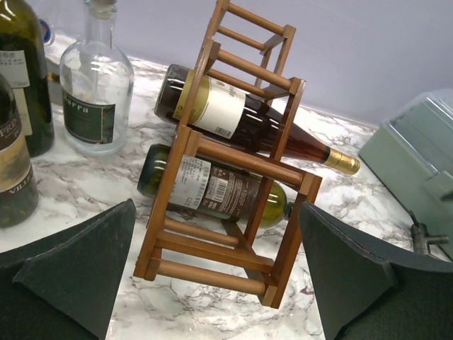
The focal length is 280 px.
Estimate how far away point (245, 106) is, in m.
0.366
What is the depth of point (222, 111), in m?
0.352
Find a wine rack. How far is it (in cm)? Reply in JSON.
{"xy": [267, 274], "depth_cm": 26.3}
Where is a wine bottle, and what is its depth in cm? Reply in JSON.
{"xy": [23, 63], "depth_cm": 29.1}
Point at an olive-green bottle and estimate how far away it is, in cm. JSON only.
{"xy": [19, 196], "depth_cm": 30.6}
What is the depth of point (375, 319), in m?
0.073
